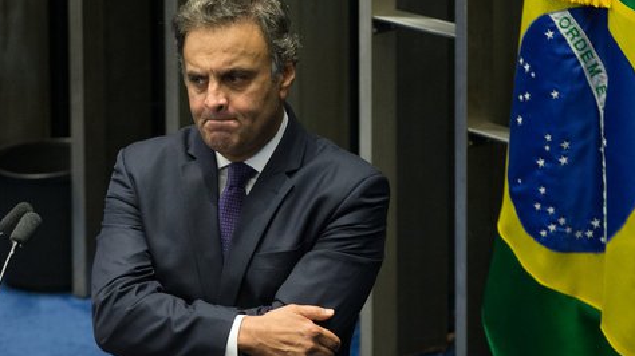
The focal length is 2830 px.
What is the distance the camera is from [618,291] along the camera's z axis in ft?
22.3

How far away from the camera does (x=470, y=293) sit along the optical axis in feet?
26.9

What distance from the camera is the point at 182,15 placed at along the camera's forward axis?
553 centimetres

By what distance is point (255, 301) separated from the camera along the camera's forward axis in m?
5.69

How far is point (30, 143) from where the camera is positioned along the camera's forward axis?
477 inches

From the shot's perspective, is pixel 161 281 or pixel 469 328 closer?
pixel 161 281

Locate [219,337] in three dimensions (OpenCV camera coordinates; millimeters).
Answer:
(-189, 307, 5433)

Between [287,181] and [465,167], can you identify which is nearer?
[287,181]

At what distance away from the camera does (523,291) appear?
7618mm

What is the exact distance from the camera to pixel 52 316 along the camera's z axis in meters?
10.9

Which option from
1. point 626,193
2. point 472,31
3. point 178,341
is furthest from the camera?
point 472,31

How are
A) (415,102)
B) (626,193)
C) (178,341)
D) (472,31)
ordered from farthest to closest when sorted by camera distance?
(415,102)
(472,31)
(626,193)
(178,341)

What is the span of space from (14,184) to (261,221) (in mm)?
5838

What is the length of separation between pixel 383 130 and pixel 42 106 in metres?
3.45

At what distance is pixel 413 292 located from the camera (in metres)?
9.91

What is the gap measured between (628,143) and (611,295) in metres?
0.39

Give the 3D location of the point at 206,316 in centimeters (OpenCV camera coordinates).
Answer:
(-21, 27, 549)

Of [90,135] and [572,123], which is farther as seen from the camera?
[90,135]

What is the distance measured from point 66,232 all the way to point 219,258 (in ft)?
19.5

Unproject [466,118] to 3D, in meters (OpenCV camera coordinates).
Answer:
(0.42, -0.17, 8.02)

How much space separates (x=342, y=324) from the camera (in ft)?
18.4

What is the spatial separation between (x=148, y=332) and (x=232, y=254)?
0.79ft

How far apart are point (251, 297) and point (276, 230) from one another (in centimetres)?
15
